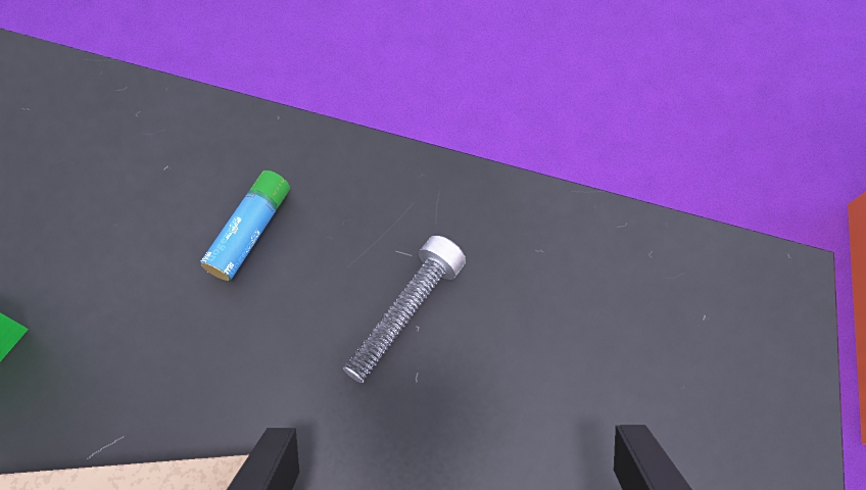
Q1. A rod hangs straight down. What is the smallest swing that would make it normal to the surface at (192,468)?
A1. about 0°

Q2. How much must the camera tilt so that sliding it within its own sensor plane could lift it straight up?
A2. about 63°

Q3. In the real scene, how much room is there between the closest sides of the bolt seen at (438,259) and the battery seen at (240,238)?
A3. about 2.4 inches

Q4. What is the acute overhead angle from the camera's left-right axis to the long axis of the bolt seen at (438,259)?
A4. about 56°

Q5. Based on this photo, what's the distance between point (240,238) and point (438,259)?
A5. about 3.3 inches

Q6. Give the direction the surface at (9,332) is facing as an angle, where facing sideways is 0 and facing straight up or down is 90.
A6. about 0°

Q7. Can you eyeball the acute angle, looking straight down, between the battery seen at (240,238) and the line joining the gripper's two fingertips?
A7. about 66°

